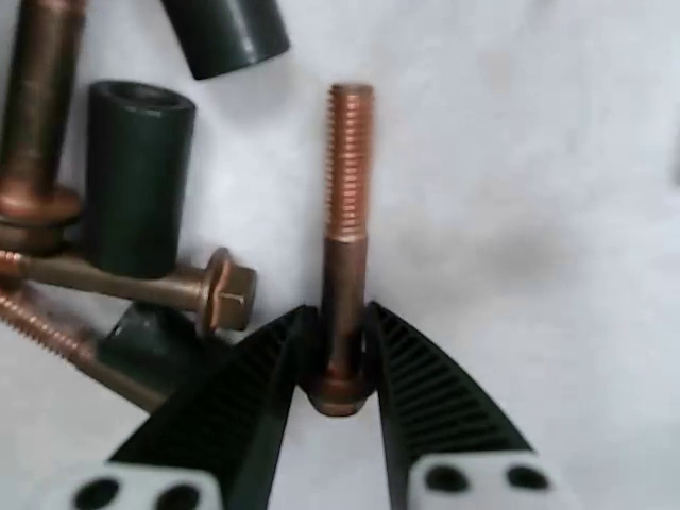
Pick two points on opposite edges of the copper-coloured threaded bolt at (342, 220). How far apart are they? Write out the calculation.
Actual size ≈ 8.0 cm
Edges: (337, 416), (346, 84)
Apparent size = √((346 - 337)² + (416 - 84)²) = 332 px
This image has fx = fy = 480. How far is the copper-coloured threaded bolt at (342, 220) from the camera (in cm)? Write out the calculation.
Depth = focal length · actual size / apparent size = 480 · 8.0 / 332 = 11.6 cm
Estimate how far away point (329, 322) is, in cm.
12.0
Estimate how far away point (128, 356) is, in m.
0.118
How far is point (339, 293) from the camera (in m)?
0.118
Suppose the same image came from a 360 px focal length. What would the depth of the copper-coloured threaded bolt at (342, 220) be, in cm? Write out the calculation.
Depth = focal length · actual size / apparent size = 360 · 8.0 / 332 = 8.7 cm
